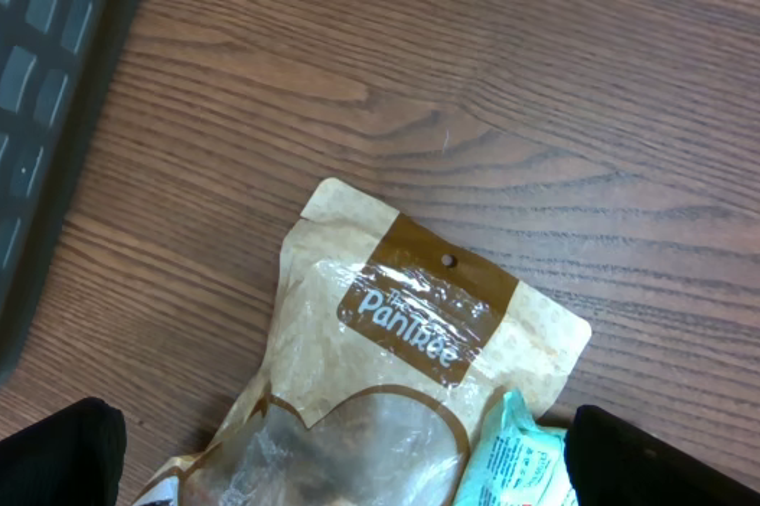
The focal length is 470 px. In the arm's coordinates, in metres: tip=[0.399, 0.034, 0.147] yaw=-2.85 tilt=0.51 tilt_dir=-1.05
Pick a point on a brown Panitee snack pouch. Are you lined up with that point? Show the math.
Brown Panitee snack pouch: at (414, 332)
Where the gripper would land: (373, 342)
Gap right in the picture ≈ 0.019 m
Gap up in the picture ≈ 0.005 m
Picture right, in the arm's axes = (cos(yaw), sin(yaw)) = (cos(-2.85), sin(-2.85)) = (-0.958, -0.287)
Picture up, in the arm's axes = (-sin(yaw), cos(yaw)) = (0.287, -0.958)
Move = gap right × picture right + gap up × picture up = 0.019 × (-0.958, -0.287) + 0.005 × (0.287, -0.958) = (-0.017, -0.010) m
Target = tip + move = (0.399, 0.034) + (-0.017, -0.010) = (0.382, 0.024) m
Length of the move = √((-0.017)² + (-0.010)²) = 0.01972 m
Lined up (within 0.02 m)? 0.01972 < 0.02, so yes
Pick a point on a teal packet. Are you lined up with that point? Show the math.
Teal packet: at (517, 485)
Where the gripper would land: (373, 342)
Gap right in the picture ≈ 0.064 m
Gap up in the picture ≈ -0.060 m
Picture right, in the arm's axes = (cos(yaw), sin(yaw)) = (cos(-2.85), sin(-2.85)) = (-0.958, -0.287)
Picture up, in the arm's axes = (-sin(yaw), cos(yaw)) = (0.287, -0.958)
Move = gap right × picture right + gap up × picture up = 0.064 × (-0.958, -0.287) + (-0.060) × (0.287, -0.958) = (-0.079, 0.039) m
Target = tip + move = (0.399, 0.034) + (-0.079, 0.039) = (0.320, 0.073) m
Length of the move = √((-0.079)² + 0.039²) = 0.088 m
Lined up (within 0.02 m)? 0.088 ≥ 0.02, so no
